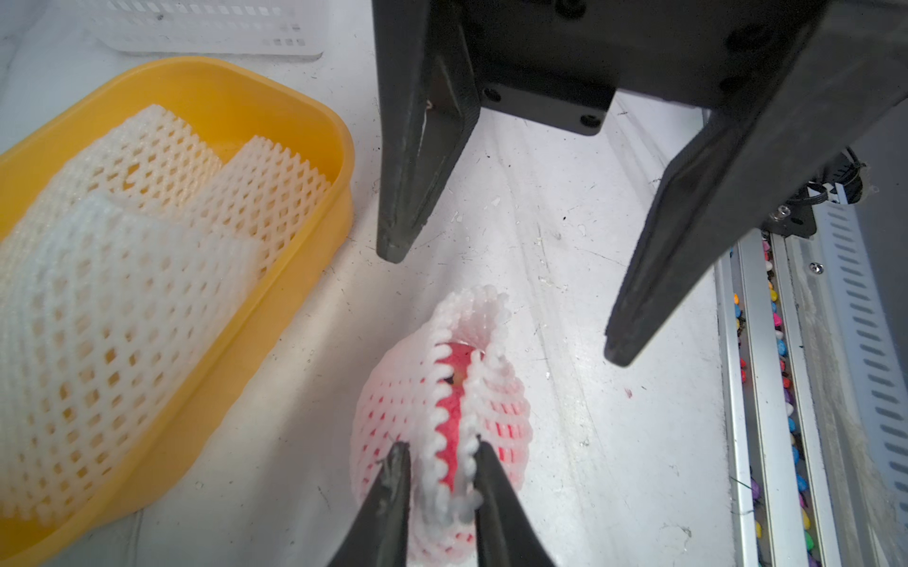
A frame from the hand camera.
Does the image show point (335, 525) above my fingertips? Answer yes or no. No
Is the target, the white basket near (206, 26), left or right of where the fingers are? Left
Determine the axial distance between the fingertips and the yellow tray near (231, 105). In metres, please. 0.191 metres
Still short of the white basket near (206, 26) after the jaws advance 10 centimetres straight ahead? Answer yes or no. Yes
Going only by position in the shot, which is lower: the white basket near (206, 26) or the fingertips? The fingertips
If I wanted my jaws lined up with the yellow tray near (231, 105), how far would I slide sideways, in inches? Left 6.0 inches
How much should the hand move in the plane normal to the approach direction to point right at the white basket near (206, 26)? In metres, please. Left 0.208 metres and up 0.147 metres
